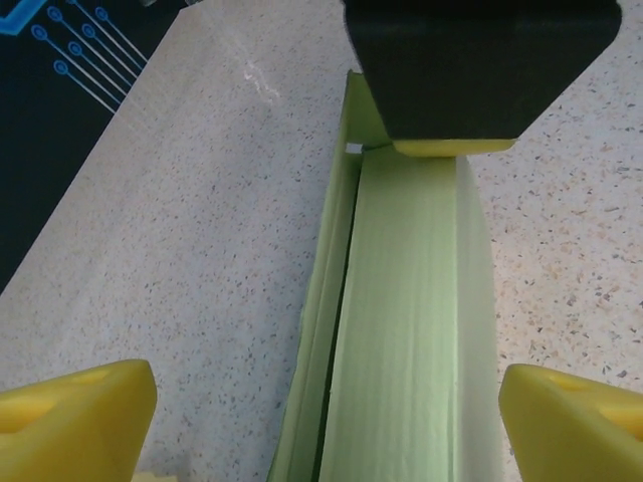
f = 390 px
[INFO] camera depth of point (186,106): 0.486 m
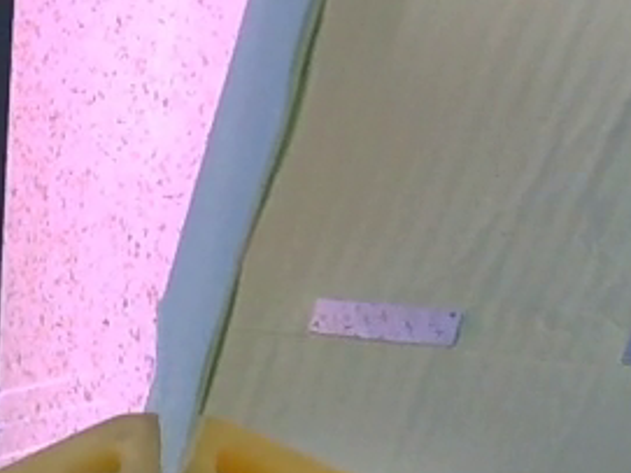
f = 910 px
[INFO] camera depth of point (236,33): 0.254 m
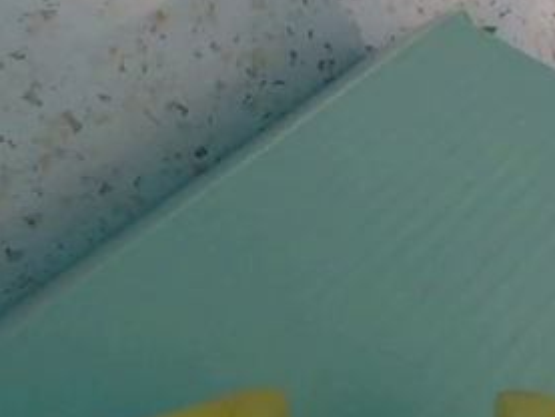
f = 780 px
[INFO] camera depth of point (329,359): 0.123 m
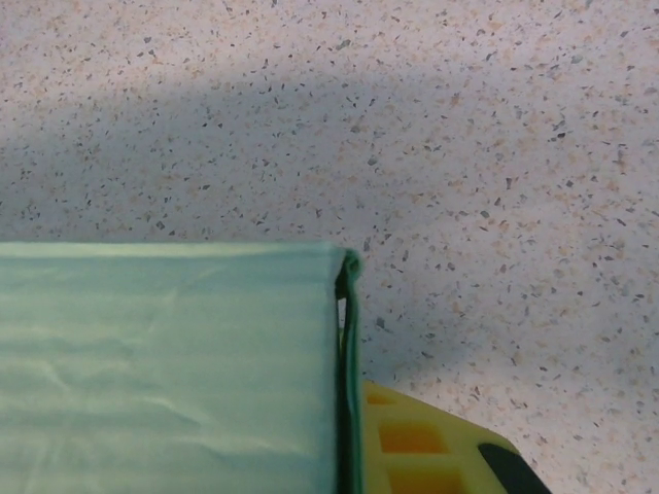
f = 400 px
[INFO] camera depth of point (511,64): 0.168 m
